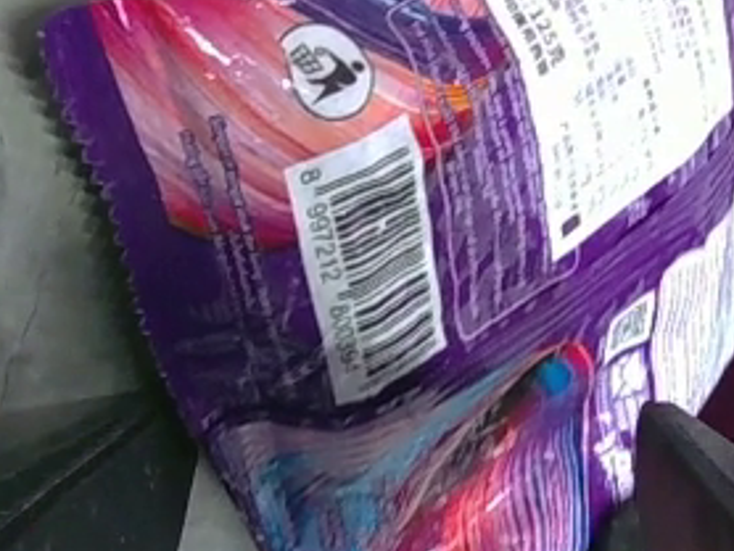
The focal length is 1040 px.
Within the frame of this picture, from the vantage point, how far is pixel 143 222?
4.90 inches

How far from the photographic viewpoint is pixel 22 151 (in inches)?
4.63

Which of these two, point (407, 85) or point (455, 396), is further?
point (455, 396)

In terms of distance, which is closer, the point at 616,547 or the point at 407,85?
the point at 407,85

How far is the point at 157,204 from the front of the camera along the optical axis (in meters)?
0.124

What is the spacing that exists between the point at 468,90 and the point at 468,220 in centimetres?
1.8

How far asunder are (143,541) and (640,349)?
9.5 centimetres

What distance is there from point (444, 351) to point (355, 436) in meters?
0.018

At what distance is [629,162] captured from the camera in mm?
168

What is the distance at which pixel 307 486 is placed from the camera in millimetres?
146

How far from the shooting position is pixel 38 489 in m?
0.107

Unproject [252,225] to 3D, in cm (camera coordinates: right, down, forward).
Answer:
(-1.4, -0.6, 12.8)

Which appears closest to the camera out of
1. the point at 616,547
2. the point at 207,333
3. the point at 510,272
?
the point at 207,333

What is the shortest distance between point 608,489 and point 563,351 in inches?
1.41

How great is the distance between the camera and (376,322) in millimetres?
143

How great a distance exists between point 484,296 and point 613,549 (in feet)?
0.225

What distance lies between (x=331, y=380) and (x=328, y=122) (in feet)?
0.120

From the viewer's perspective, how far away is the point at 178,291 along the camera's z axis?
131 millimetres

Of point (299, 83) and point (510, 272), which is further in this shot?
point (510, 272)

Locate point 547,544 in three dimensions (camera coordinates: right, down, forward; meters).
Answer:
(0.032, 0.048, 0.181)

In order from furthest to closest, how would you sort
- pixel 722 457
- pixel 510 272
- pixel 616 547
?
pixel 616 547 → pixel 510 272 → pixel 722 457

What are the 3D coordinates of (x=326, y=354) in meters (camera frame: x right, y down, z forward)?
(-0.005, 0.011, 0.141)

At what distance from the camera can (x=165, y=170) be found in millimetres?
122
